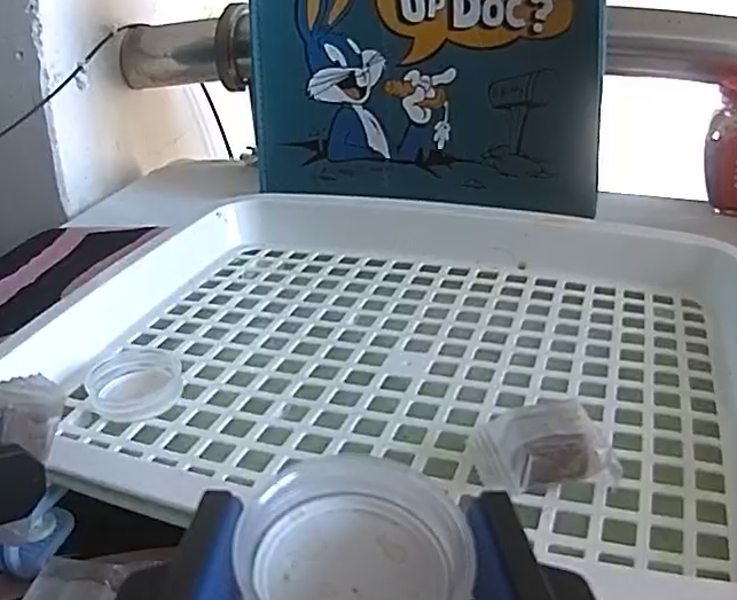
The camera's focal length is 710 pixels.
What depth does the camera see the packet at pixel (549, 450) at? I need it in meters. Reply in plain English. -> The packet at pixel (549, 450) sits 0.213 m from the camera.
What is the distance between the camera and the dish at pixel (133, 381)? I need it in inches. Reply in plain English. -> Seen from the camera, the dish at pixel (133, 381) lies at a depth of 11.1 in.
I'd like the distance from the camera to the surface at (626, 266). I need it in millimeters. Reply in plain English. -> The surface at (626, 266) is at a depth of 357 mm.
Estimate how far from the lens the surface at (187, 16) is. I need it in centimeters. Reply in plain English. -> The surface at (187, 16) is at a depth of 71.1 cm.
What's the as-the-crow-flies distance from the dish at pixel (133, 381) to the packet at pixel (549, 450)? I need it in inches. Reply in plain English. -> Measured in 3D, the distance from the dish at pixel (133, 381) to the packet at pixel (549, 450) is 6.7 in.
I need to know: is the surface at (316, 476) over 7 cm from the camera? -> Yep.
